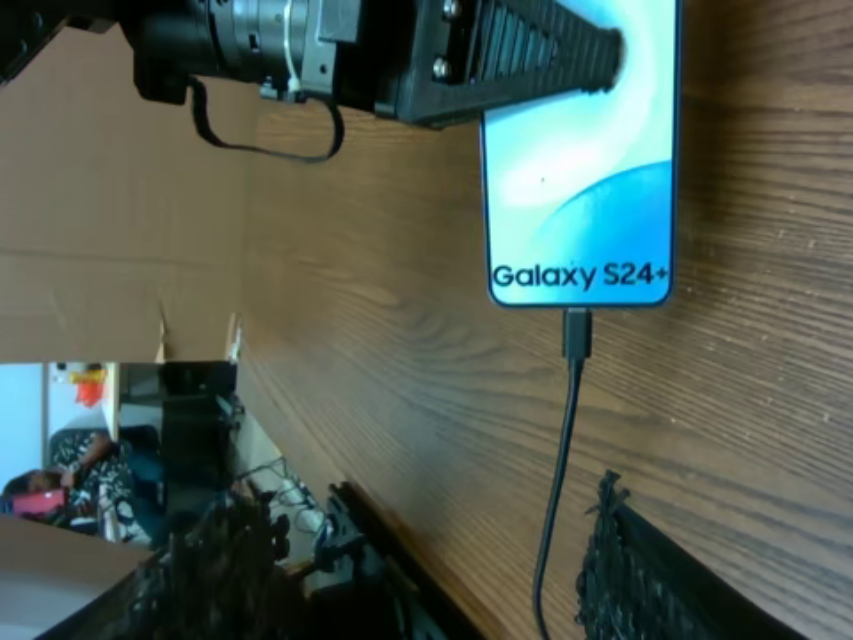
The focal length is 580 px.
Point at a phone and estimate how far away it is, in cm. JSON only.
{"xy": [580, 150], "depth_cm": 21.8}
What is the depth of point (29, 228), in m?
0.716
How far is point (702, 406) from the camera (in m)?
0.270
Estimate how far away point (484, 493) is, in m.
0.403
